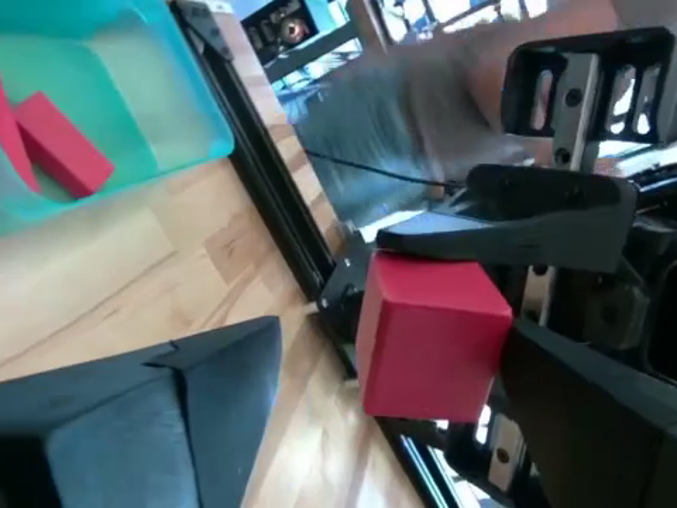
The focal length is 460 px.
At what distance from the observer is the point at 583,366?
0.076 m

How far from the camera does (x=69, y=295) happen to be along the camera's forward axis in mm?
262

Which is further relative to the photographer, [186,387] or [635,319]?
[635,319]

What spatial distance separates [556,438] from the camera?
82 mm

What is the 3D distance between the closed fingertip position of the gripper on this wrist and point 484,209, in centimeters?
6.9

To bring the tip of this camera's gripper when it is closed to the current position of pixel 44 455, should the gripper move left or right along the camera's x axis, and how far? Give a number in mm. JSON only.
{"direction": "left", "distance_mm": 36}

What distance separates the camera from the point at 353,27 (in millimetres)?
1679

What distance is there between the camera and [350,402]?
0.508m

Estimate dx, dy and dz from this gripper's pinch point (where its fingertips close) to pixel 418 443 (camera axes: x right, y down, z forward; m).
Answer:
(0.088, 0.217, 0.456)

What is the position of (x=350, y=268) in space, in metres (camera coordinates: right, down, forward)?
(0.015, 0.018, 0.569)

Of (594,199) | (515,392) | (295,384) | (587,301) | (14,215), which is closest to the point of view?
(515,392)

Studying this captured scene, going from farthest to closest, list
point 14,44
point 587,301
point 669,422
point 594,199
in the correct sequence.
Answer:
point 14,44 → point 587,301 → point 594,199 → point 669,422

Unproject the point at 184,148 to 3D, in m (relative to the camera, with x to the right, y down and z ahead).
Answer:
(-0.117, -0.080, 0.350)

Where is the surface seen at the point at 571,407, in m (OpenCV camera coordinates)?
(0.040, 0.026, 0.077)

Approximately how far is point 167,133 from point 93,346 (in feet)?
0.570

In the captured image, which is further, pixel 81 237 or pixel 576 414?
pixel 81 237

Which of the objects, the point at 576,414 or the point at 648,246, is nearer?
the point at 576,414

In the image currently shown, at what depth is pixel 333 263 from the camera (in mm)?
548

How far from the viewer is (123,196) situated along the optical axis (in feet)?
1.052

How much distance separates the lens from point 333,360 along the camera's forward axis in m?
0.505

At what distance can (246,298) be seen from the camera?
40.6 cm

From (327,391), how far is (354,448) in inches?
2.73

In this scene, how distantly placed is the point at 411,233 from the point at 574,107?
0.287 ft

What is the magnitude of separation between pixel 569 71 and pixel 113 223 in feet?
0.908

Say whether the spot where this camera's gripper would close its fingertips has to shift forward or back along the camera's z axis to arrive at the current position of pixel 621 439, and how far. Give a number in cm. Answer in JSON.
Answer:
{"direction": "back", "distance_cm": 4.4}

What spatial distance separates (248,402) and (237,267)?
33.5cm

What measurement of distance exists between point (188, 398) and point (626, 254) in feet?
0.527
